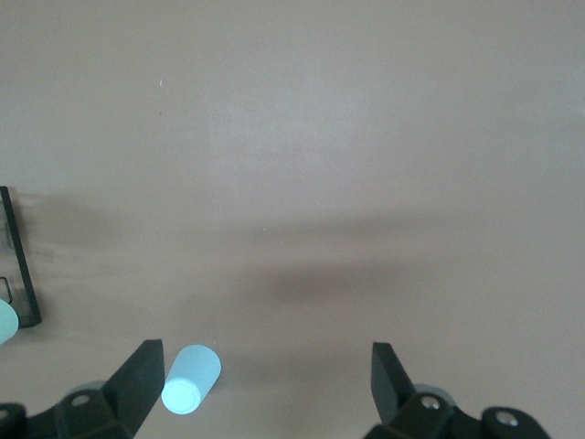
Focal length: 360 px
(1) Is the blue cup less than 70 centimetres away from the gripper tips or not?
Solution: Yep
